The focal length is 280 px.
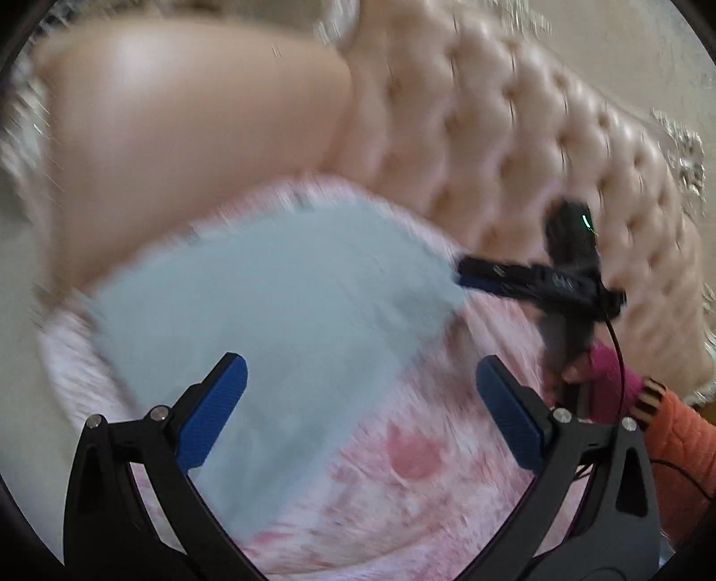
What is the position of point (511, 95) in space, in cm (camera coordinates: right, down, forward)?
(27.6, -34.6, 35.8)

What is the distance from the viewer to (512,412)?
0.244 ft

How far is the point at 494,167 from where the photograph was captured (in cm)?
42.8

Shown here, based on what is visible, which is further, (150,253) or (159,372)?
(150,253)

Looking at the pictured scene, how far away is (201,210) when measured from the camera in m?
0.258

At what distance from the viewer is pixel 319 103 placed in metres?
0.342

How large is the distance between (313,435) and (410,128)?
1.594ft

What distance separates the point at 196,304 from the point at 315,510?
17.3cm

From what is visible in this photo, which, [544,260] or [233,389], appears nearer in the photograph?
[233,389]

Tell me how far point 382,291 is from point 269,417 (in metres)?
0.174

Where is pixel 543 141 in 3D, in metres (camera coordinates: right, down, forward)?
(0.342, -0.266, 0.378)

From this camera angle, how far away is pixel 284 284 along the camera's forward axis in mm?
239

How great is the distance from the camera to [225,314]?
7.58 inches

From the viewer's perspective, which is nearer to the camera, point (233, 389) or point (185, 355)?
point (233, 389)

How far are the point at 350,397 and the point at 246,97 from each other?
0.300m

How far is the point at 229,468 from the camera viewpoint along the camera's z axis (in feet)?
0.407

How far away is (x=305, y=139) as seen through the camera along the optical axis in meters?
0.365

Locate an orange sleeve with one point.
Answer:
(684, 442)
